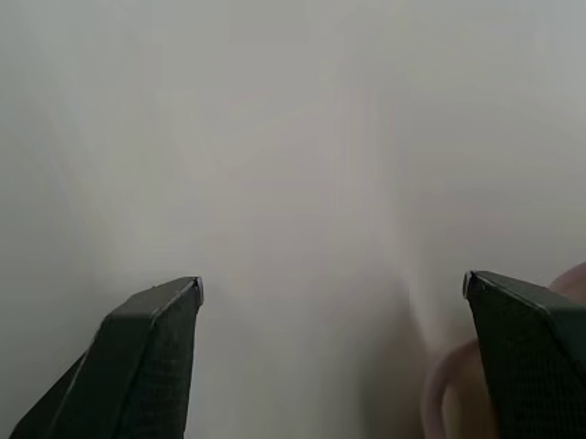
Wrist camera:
Question: What is the depth value of point x=105, y=278? In inches, please.
Answer: 3.9

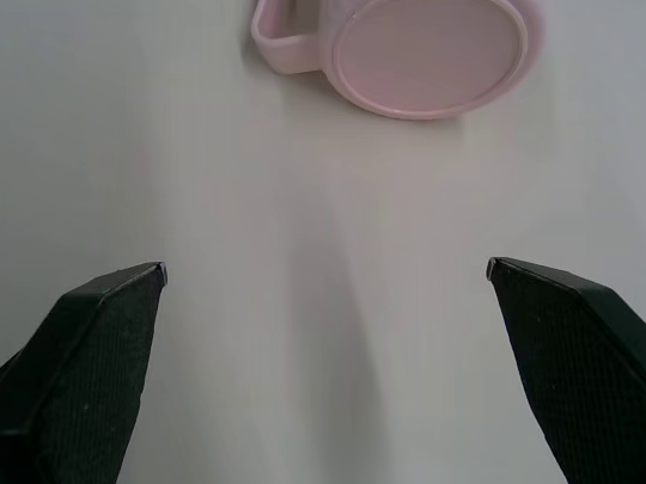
Question: What is the depth value of point x=400, y=289? In inches, please.
Answer: 6.2

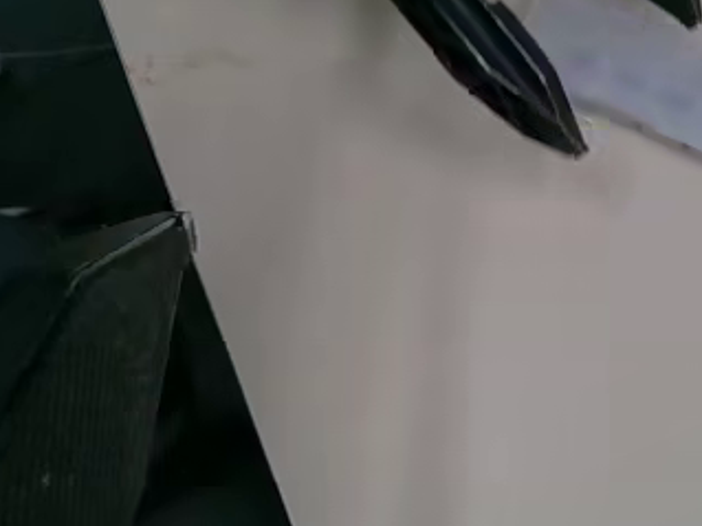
Question: What is the depth value of point x=373, y=428? In inches, please.
Answer: 9.8

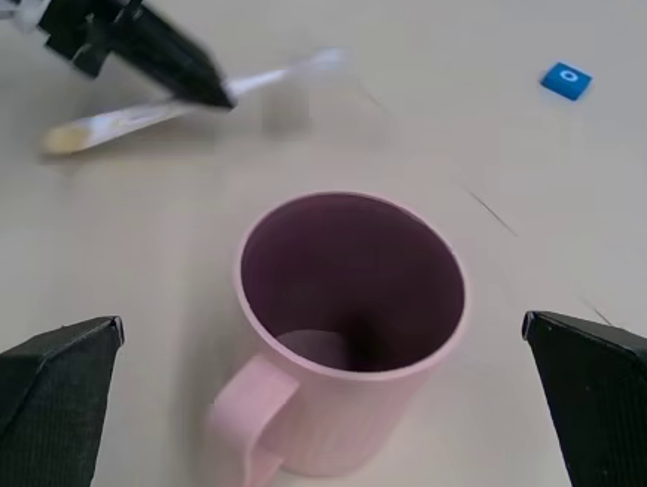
Question: What is the depth value of point x=353, y=358? In inches, please.
Answer: 10.5

